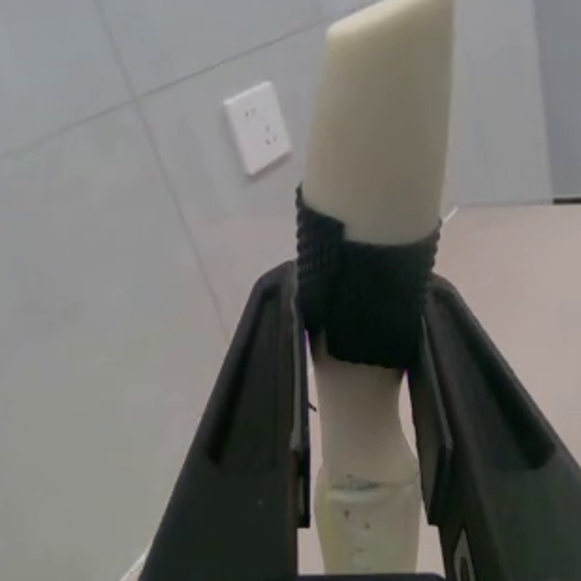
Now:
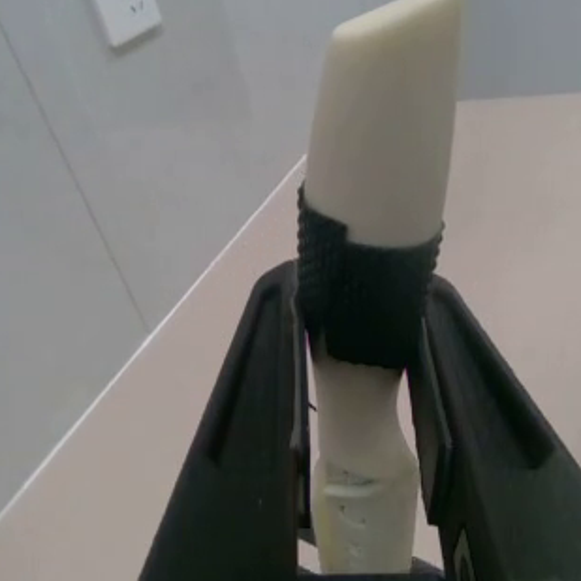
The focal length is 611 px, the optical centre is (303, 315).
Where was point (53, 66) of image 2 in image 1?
[200, 193]
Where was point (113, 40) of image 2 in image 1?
[249, 169]
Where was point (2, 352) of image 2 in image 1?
[140, 429]
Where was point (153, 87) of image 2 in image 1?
[279, 202]
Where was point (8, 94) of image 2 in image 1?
[163, 219]
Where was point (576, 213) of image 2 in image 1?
out of view
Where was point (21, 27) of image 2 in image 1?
[178, 165]
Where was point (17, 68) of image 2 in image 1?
[172, 197]
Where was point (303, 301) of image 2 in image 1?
on the gripper
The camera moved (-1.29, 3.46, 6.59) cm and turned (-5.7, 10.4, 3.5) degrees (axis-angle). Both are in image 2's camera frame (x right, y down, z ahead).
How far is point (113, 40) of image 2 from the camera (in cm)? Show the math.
In image 1: (249, 169)
Lens distortion: small
Without the rotation = (249, 169) rotated by (5.7, -10.4, -3.5) degrees = (119, 104)
Parallax in y = 104 - 40 = 64 px
Pixels from centre = 104 - 315 = -211 px
Depth = (focal length · move down - pixels from centre · move ahead) / parallax = (611 · 3.46 - (-211) · 6.59) / 64 = (2114.06 - (-1390.49)) / 64 = 3504.55 / 64 = 54.8 cm
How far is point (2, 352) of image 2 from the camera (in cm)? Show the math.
In image 1: (140, 429)
Lens distortion: small
Without the rotation = (140, 429) rotated by (5.7, -10.4, -3.5) degrees = (23, 386)
Parallax in y = 386 - 352 = 34 px
Pixels from centre = 386 - 315 = 71 px
Depth = (focal length · move down - pixels from centre · move ahead) / parallax = (611 · 3.46 - 71 · 6.59) / 34 = (2114.06 - 467.89) / 34 = 1646.17 / 34 = 48.4 cm
